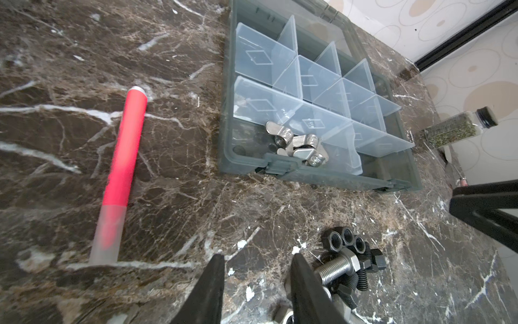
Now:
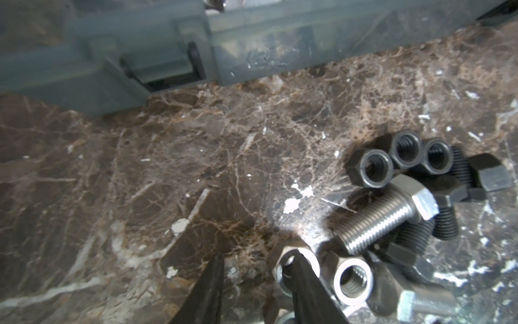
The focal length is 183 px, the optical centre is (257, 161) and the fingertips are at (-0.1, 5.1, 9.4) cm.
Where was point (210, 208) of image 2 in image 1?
[258, 239]
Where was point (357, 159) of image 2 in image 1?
[328, 234]
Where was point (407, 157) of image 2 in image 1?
[348, 240]
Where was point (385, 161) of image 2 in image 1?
[339, 239]
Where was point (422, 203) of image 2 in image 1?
[354, 262]
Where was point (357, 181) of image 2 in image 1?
[326, 246]
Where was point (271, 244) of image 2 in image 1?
[283, 270]
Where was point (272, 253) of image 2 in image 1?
[283, 276]
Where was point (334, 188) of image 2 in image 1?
[315, 247]
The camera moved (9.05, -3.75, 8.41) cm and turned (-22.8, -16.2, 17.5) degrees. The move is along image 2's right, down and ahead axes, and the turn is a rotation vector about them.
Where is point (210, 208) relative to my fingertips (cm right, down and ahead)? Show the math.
In image 1: (258, 239)
Lens distortion: small
Corrected for the turn = (258, 239) rotated by (22.8, 16.2, -17.5) degrees = (321, 153)
Shift in x = 321 − 210 = 111 px
Pixels from centre = 321 − 257 = 64 px
Depth = (focal length × move right − pixels from centre × move ahead) ÷ shift = (183 × 9.05 − 64 × 8.41) ÷ 111 = (1656.15 − 538.24) ÷ 111 = 1117.91 ÷ 111 = 10.1 cm
Right of the camera = (x − centre x) × depth ÷ focal length = (210 − 257) × 10.1 ÷ 183 = -2.6 cm
Down from the camera = (y − centre y) × depth ÷ focal length = (208 − 161) × 10.1 ÷ 183 = 2.6 cm
From the fingertips = (right, down, depth) − fingertips = (-2.6, 2.6, 10.1) − (-0.1, 5.1, 9.4) = (-2.5, -2.5, 0.7) cm
Between the fingers? no
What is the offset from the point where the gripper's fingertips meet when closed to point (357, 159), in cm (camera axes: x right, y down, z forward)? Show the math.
In image 1: (328, 234)
Lens distortion: small
Corrected for the turn = (328, 234) rotated by (22.8, 16.2, -17.5) degrees = (401, 128)
Shift in x = 401 − 357 = 44 px
Pixels from centre = 401 − 257 = 144 px
Depth = (focal length × move right − pixels from centre × move ahead) ÷ shift = (183 × 9.05 − 144 × 8.41) ÷ 44 = (1656.15 − 1211.04) ÷ 44 = 445.11 ÷ 44 = 10.1 cm
Right of the camera = (x − centre x) × depth ÷ focal length = (357 − 257) × 10.1 ÷ 183 = 5.5 cm
Down from the camera = (y − centre y) × depth ÷ focal length = (159 − 161) × 10.1 ÷ 183 = -0.1 cm
From the fingertips = (right, down, depth) − fingertips = (5.5, -0.1, 10.1) − (-0.1, 5.1, 9.4) = (5.6, -5.2, 0.7) cm
Between the fingers? no
